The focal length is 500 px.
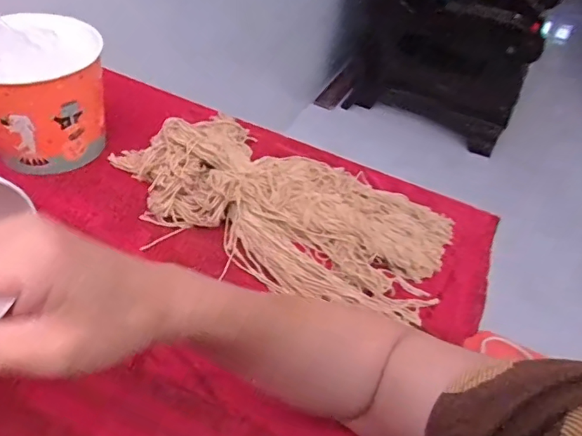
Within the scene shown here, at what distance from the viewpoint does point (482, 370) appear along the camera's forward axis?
0.326 meters

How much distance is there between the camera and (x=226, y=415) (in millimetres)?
411

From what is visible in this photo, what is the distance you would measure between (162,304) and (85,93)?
1.347ft

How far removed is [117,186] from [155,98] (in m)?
0.205

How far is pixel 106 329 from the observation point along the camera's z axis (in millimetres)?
215

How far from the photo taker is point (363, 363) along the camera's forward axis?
358 millimetres

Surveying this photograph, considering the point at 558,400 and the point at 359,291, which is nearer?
the point at 558,400

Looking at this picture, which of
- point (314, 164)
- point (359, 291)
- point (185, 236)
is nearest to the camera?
point (359, 291)

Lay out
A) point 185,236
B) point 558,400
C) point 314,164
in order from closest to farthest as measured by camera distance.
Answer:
point 558,400
point 185,236
point 314,164

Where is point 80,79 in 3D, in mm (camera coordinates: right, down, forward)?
(-234, -155, 551)

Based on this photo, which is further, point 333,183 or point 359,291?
point 333,183

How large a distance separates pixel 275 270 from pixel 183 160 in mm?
174

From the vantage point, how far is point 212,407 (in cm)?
41.3

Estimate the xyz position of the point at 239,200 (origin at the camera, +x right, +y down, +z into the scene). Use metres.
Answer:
(-0.059, -0.020, 0.564)

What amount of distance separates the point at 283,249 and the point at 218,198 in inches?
3.58

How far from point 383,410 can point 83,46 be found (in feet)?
1.630

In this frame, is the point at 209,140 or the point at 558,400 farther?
the point at 209,140

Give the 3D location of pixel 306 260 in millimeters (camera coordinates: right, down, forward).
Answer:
(17, 46, 531)

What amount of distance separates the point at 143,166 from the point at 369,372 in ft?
1.266

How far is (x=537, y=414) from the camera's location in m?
0.275

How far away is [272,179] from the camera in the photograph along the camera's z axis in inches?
23.15

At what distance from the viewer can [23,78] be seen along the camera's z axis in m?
0.513

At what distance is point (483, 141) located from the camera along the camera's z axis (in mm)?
1918
